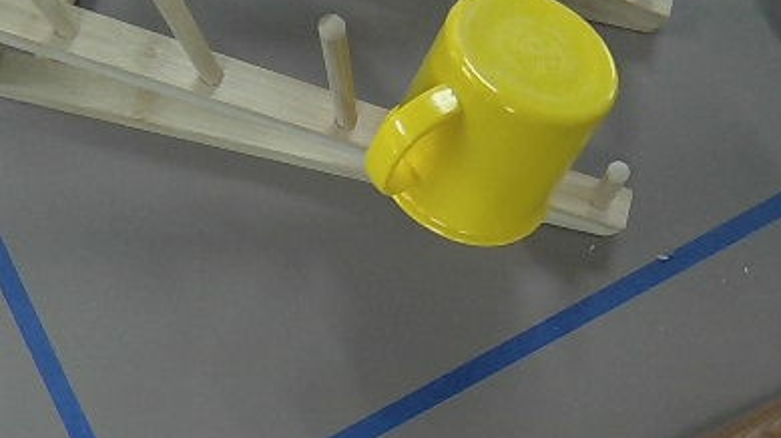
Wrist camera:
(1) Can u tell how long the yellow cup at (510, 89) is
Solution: 9.4 cm
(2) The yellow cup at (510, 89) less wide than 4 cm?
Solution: no
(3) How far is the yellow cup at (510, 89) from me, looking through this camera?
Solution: 31.2 cm
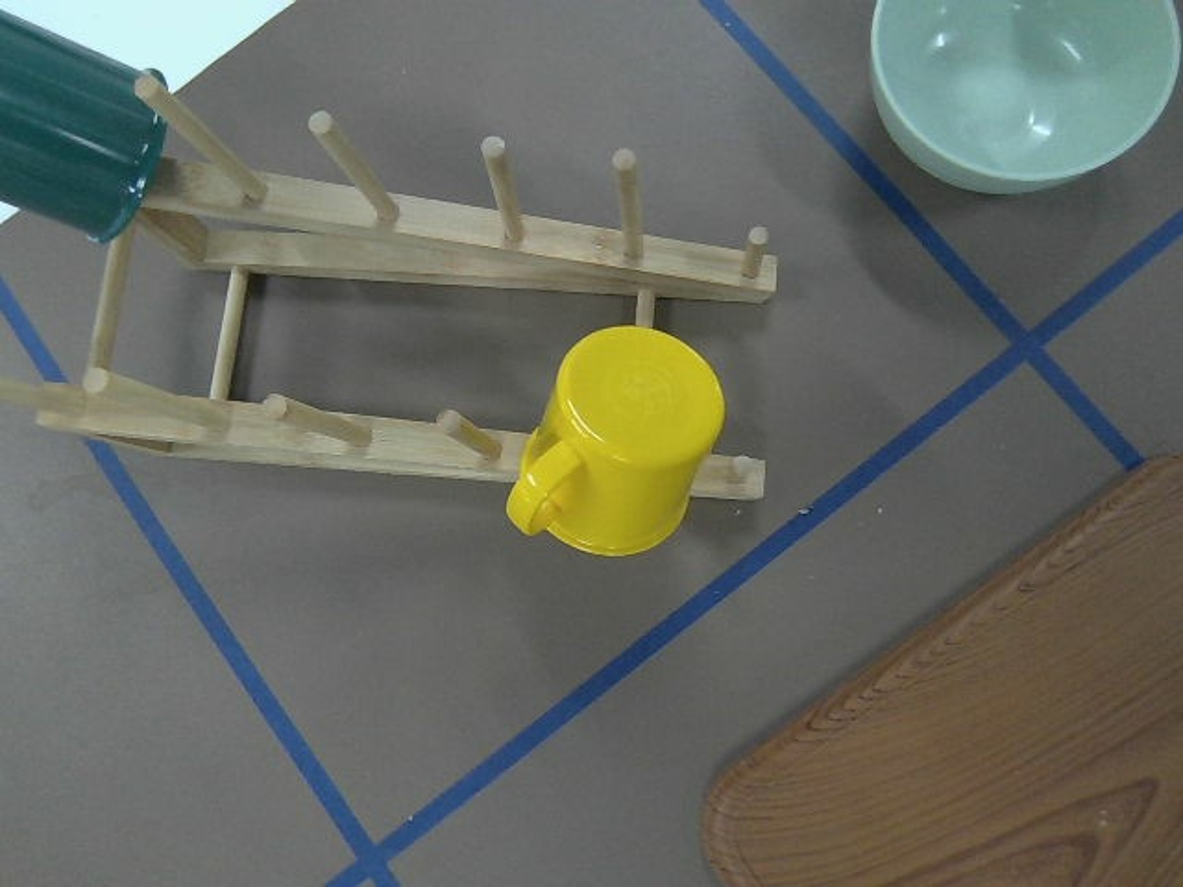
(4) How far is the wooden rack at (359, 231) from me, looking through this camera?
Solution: 38.9 cm
